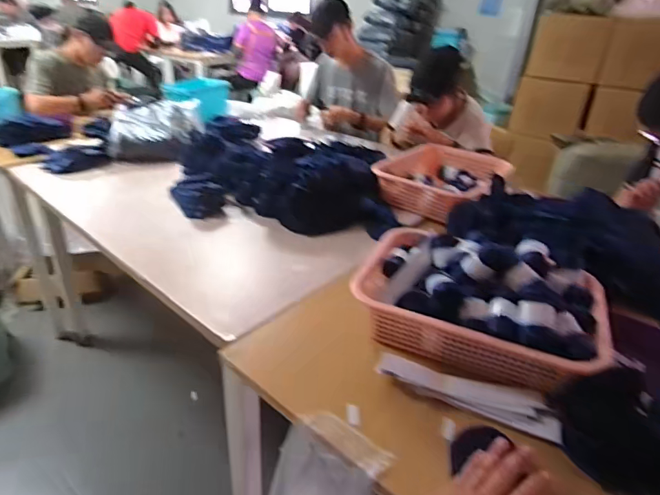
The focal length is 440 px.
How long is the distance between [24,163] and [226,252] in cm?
84.5

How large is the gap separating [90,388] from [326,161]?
53.01 inches

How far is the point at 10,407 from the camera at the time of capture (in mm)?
1600

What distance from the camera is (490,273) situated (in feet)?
2.444

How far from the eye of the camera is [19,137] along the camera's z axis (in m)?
1.761

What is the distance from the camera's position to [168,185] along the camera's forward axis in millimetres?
1313

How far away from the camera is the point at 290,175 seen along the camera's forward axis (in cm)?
114.7

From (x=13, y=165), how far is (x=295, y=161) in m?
0.966

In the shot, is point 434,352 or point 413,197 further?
point 413,197

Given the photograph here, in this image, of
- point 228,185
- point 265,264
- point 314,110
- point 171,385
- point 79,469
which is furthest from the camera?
point 314,110

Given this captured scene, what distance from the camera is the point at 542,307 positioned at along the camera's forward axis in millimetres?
660

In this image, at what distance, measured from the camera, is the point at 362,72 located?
192.9 cm

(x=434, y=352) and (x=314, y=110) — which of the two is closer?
(x=434, y=352)

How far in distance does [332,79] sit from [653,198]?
137.2 cm

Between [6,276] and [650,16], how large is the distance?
10.980 feet

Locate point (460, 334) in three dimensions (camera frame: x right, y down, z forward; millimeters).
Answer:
(201, 133, 695)

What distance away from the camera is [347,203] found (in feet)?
3.732

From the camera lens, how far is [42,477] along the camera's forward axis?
1.437 metres

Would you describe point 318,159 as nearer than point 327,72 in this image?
Yes

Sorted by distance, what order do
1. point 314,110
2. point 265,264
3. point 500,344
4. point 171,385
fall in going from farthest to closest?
point 314,110 > point 171,385 > point 265,264 > point 500,344

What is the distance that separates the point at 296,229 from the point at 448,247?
439 mm

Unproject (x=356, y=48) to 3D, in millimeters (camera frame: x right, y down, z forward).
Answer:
(113, -864, 1885)

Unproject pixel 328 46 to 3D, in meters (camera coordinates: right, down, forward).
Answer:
(-0.008, -0.900, 1.932)
